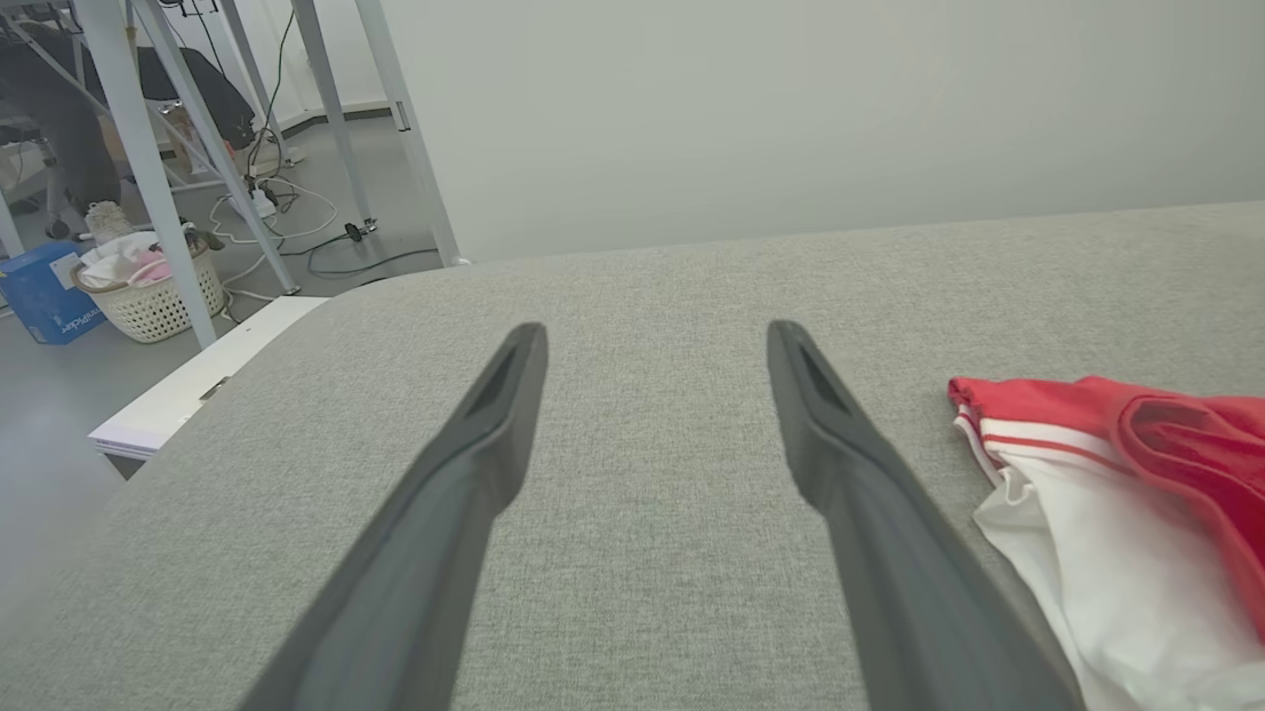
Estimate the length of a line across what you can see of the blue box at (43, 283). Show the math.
Physical size: about 22.8 cm
Endpoints: (27, 251), (72, 340)
Size in the image = sqrt((72 - 27)^2 + (340 - 251)^2) = 100 px
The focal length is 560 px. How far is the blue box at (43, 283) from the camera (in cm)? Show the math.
Depth = focal length * physical size / size in the image = 560 * 22.8 / 100 = 127.7 cm
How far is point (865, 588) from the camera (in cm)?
6.7
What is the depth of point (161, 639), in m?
0.222
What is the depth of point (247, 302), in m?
1.313
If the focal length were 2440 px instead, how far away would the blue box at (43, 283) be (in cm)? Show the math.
Depth = focal length * physical size / size in the image = 2440 * 22.8 / 100 = 556.3 cm
